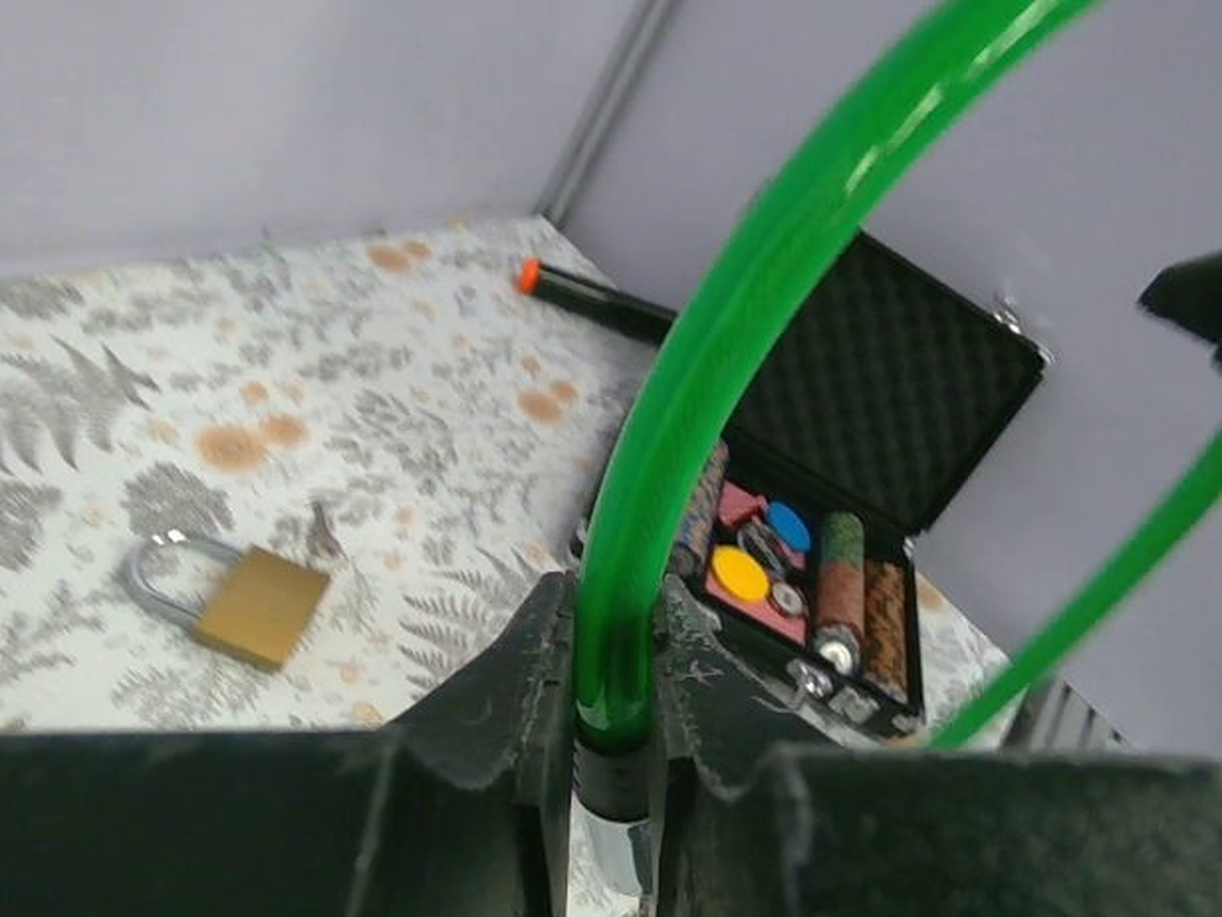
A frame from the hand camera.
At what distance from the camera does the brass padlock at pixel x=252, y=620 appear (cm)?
Looks like 46.0 centimeters.
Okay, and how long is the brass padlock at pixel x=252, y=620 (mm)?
Roughly 101 millimeters.
